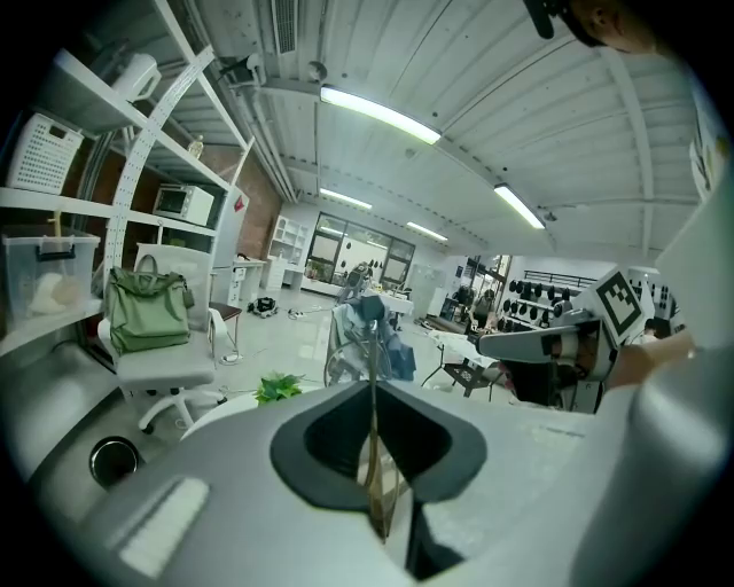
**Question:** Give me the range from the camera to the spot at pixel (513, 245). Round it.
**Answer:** 3.39 m

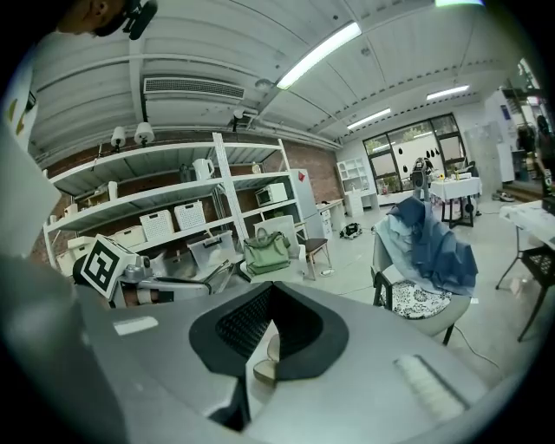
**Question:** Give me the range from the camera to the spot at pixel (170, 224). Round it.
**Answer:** 0.99 m

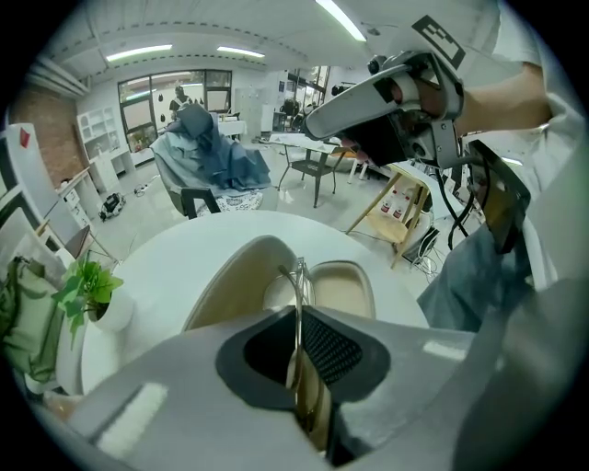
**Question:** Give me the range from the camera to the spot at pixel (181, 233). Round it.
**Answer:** 0.19 m

